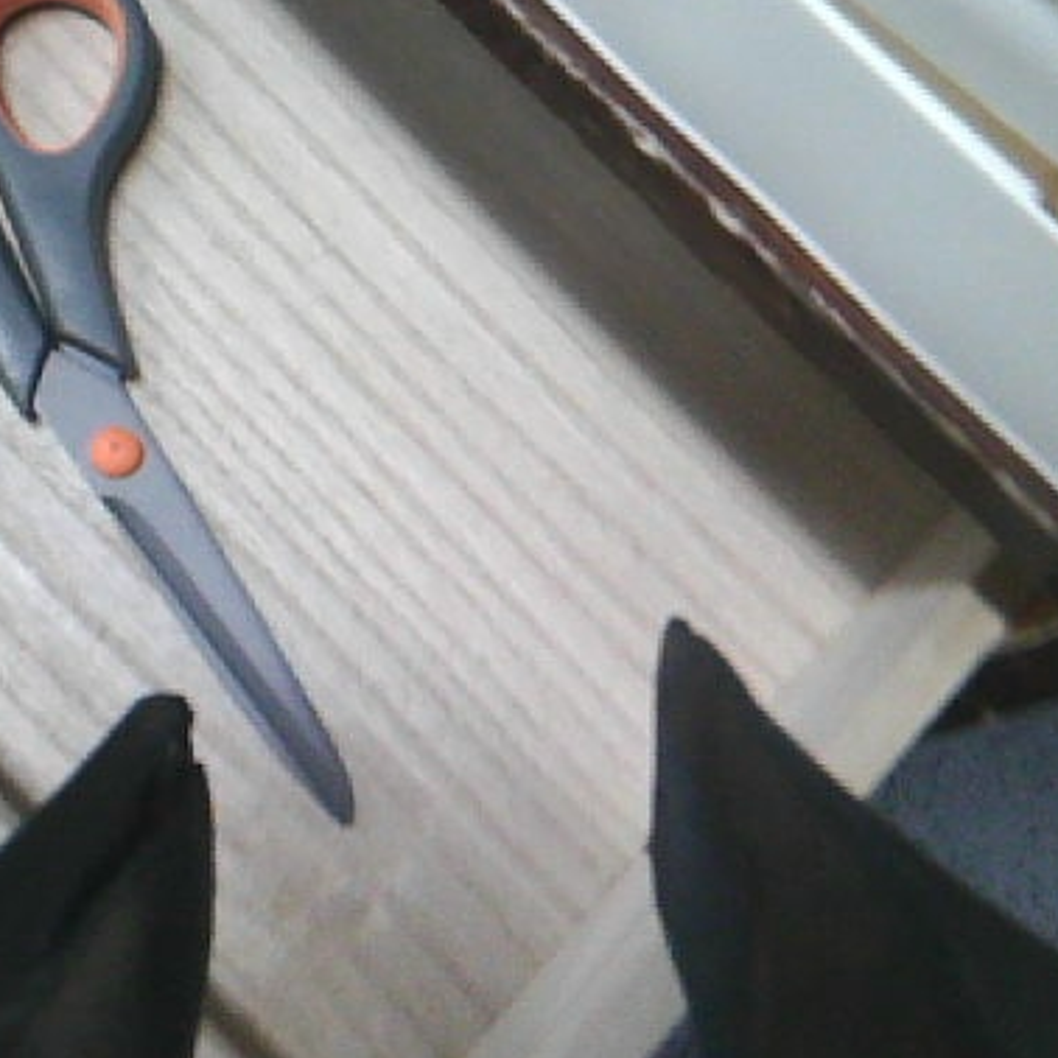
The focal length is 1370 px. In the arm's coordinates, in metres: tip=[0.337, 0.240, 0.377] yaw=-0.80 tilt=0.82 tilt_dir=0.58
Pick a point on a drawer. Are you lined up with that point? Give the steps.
Drawer: at (482, 435)
Where the gripper would land if lowered straight down: (294, 931)
Error right in the picture: about 0.033 m
Error up in the picture: about 0.092 m
Picture right, in the arm's axes = (cos(yaw), sin(yaw)) = (cos(-0.80), sin(-0.80)) = (0.697, -0.717)
Picture up, in the arm's axes = (-sin(yaw), cos(yaw)) = (0.717, 0.697)
Move = error right * picture right + error up * picture up = 0.033 * (0.697, -0.717) + 0.092 * (0.717, 0.697) = (0.089, 0.040) m
Target = tip + move = (0.337, 0.240) + (0.089, 0.040) = (0.426, 0.280) m
Length of the move = sqrt(0.089^2 + 0.040^2) = 0.098 m
Lined up (within 0.02 m)? 0.098 >= 0.02, so no
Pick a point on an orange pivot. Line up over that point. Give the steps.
Orange pivot: at (116, 449)
Where the gripper would land if lowered straight down: (294, 931)
Error right in the picture: about -0.037 m
Error up in the picture: about 0.081 m
Picture right, in the arm's axes = (cos(yaw), sin(yaw)) = (cos(-0.80), sin(-0.80)) = (0.697, -0.717)
Picture up, in the arm's axes = (-sin(yaw), cos(yaw)) = (0.717, 0.697)
Move = error right * picture right + error up * picture up = -0.037 * (0.697, -0.717) + 0.081 * (0.717, 0.697) = (0.032, 0.083) m
Target = tip + move = (0.337, 0.240) + (0.032, 0.083) = (0.369, 0.323) m
Length of the move = sqrt(0.032^2 + 0.083^2) = 0.089 m
Lined up to begin with (within 0.02 m)? 0.089 >= 0.02, so no
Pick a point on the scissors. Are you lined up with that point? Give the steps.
Scissors: at (46, 323)
Where the gripper would land if lowered straight down: (294, 931)
Error right in the picture: about -0.051 m
Error up in the picture: about 0.107 m
Picture right, in the arm's axes = (cos(yaw), sin(yaw)) = (cos(-0.80), sin(-0.80)) = (0.697, -0.717)
Picture up, in the arm's axes = (-sin(yaw), cos(yaw)) = (0.717, 0.697)
Move = error right * picture right + error up * picture up = -0.051 * (0.697, -0.717) + 0.107 * (0.717, 0.697) = (0.041, 0.111) m
Target = tip + move = (0.337, 0.240) + (0.041, 0.111) = (0.378, 0.351) m
Length of the move = sqrt(0.041^2 + 0.111^2) = 0.118 m
Lined up (within 0.02 m)? 0.118 >= 0.02, so no
